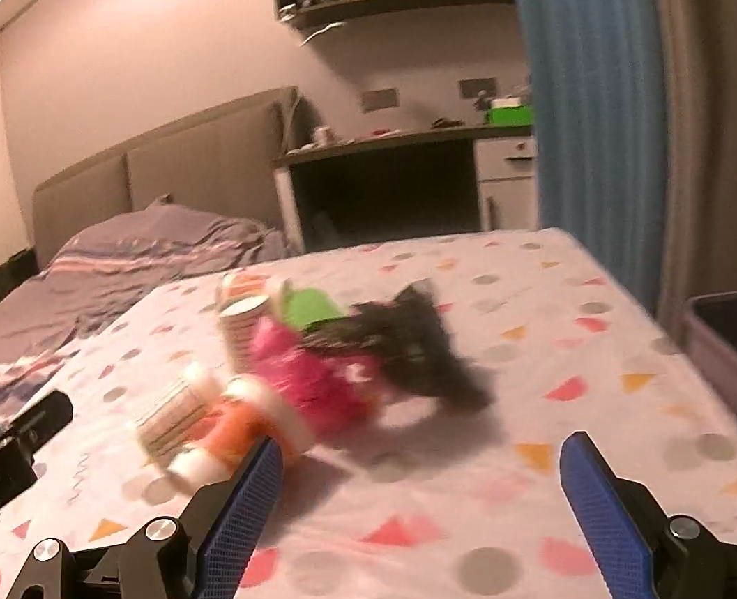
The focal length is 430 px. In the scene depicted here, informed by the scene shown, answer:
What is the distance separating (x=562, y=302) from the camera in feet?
1.438

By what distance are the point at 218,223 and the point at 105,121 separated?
115.1cm

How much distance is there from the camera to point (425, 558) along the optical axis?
0.198 m

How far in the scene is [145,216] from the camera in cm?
171.4

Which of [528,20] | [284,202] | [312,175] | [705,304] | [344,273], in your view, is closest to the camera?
[705,304]

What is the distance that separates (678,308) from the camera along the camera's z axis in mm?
502

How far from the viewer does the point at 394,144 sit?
1.412 meters

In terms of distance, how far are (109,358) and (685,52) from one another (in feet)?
2.813

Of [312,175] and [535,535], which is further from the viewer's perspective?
[312,175]

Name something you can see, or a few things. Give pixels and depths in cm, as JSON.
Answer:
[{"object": "black wrapper", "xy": [414, 344], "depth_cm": 26.3}]

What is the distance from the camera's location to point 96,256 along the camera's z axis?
1601 mm

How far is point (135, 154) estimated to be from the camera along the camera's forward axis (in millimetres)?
1872

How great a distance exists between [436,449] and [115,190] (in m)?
2.234

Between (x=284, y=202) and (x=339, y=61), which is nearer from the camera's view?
(x=284, y=202)

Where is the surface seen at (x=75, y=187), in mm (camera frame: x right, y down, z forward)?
(-1641, -642, 1932)

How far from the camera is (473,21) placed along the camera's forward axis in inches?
64.60

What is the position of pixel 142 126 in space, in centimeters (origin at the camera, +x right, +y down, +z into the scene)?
(-123.2, -93.8, 195.7)

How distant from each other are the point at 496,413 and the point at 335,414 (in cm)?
11.8
